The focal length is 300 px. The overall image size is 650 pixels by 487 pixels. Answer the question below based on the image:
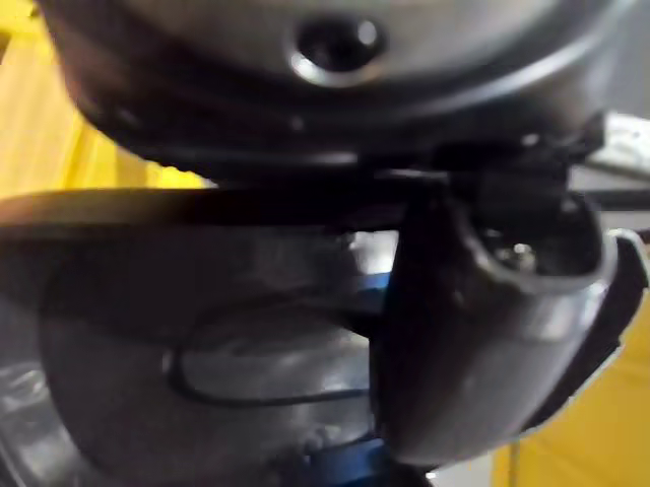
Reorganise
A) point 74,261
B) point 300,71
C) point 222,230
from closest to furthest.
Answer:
point 300,71
point 222,230
point 74,261

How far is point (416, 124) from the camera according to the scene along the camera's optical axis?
4.1cm

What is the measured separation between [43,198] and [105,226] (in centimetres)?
6.0

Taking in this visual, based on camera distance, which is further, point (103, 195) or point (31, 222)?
point (103, 195)

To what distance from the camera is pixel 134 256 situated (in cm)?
9.1

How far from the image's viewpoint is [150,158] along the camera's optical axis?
0.208 ft

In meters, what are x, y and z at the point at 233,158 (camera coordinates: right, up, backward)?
(-0.016, 0.016, -0.046)

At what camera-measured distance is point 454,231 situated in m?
0.041

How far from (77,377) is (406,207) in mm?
128

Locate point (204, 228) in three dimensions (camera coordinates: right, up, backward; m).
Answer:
(-0.029, 0.007, -0.064)

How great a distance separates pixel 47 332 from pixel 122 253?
1.90 inches

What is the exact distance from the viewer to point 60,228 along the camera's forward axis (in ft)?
0.253

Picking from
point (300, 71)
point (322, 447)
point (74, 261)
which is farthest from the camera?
point (322, 447)

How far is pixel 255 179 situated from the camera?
0.176 feet

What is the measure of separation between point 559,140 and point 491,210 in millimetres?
14

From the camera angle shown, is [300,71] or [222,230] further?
[222,230]

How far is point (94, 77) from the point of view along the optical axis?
4.5 centimetres

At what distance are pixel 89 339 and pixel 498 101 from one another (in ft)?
0.440

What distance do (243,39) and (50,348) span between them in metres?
0.129

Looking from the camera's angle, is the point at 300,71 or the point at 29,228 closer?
the point at 300,71

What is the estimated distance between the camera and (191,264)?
0.092 meters

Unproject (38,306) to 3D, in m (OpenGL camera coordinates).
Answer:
(-0.102, -0.016, -0.101)

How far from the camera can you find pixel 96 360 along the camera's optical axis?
0.107m
